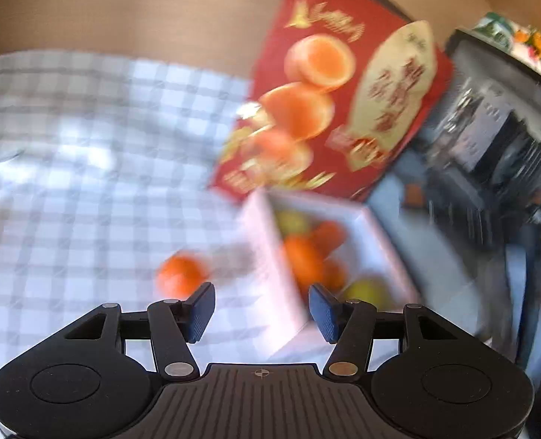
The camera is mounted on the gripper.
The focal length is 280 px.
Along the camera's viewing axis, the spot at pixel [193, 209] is 38 cm out.
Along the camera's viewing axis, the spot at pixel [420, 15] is 32 cm out.
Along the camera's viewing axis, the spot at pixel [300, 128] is 34 cm out.
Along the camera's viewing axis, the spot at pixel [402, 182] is 46 cm out.
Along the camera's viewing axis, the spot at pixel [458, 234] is 35 cm out.
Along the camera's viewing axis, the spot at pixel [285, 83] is 31 cm out.
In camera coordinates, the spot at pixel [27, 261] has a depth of 21 cm.
